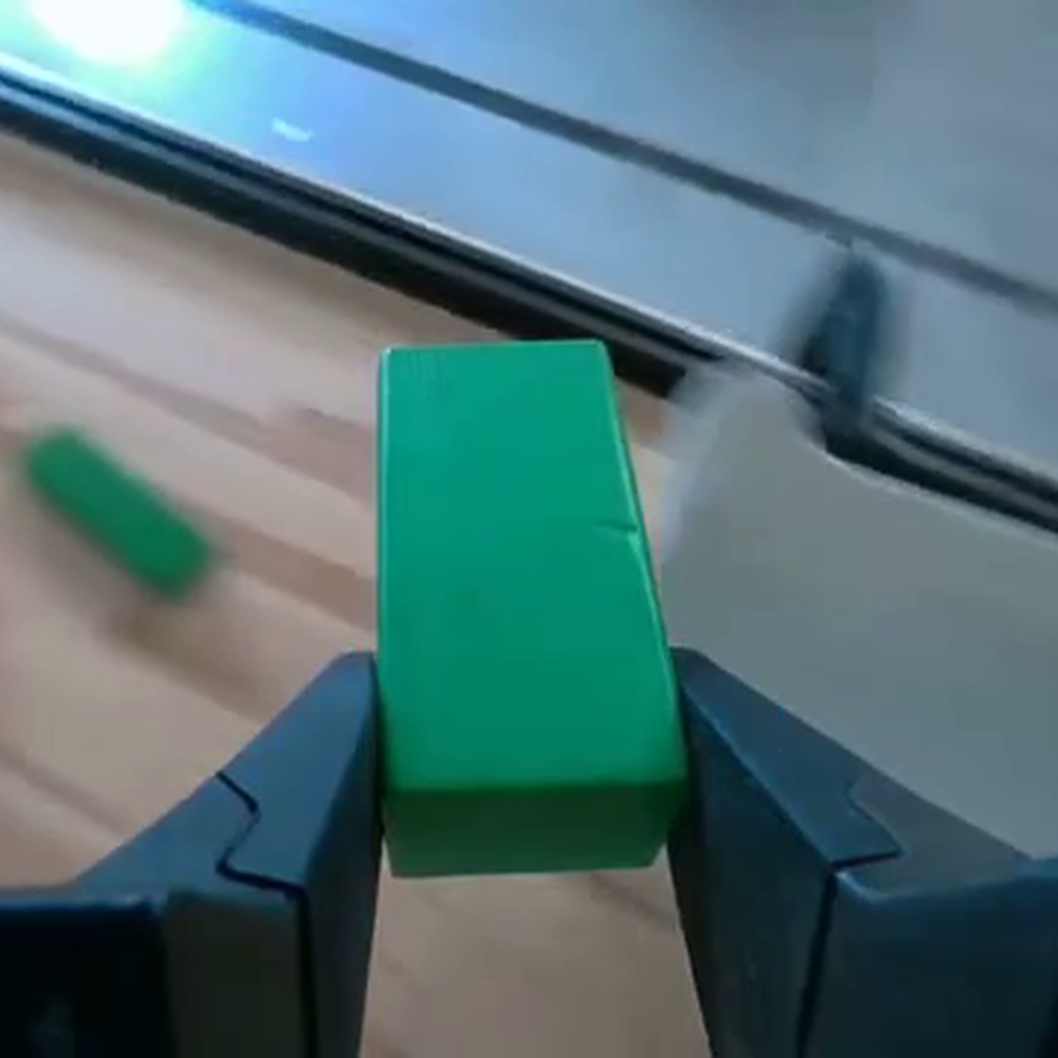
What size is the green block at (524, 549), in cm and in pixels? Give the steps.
Physical size ≈ 6.3 cm
Endpoints: (516, 346), (538, 872)
Apparent size = sqrt((538 - 516)^2 + (872 - 346)^2) = 526 px
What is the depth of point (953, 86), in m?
2.013
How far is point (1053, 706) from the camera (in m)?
0.314
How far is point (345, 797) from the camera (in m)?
0.079
